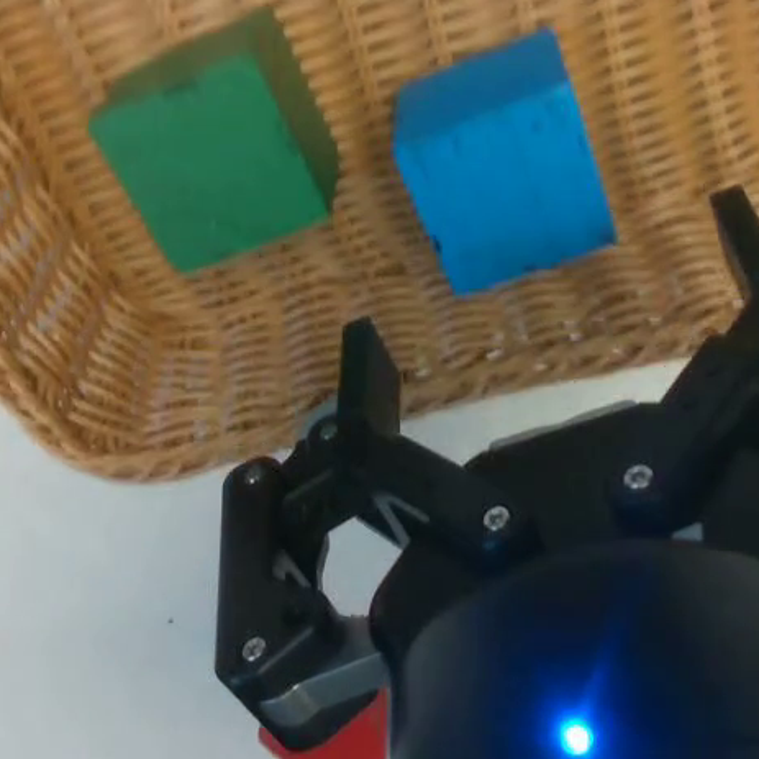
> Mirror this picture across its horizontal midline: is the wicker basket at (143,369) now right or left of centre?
left
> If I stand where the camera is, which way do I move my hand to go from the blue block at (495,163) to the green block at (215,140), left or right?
left
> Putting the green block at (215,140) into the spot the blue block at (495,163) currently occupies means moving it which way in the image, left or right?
right
